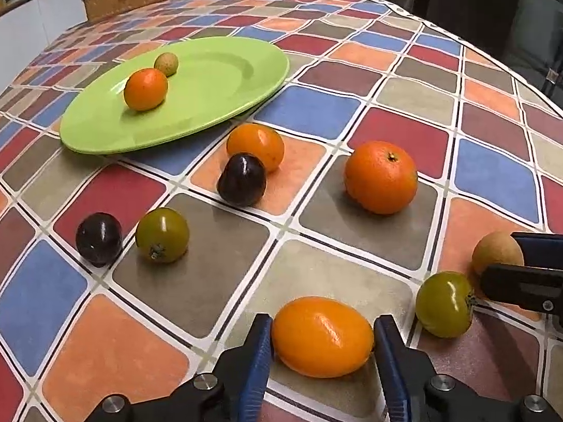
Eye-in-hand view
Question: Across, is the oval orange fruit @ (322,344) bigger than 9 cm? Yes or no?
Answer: No.

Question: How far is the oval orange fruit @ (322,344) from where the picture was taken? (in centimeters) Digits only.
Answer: 10.1

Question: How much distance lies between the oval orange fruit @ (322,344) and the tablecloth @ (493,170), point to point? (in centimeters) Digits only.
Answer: 18.6

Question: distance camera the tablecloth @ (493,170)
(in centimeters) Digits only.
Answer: 20.8

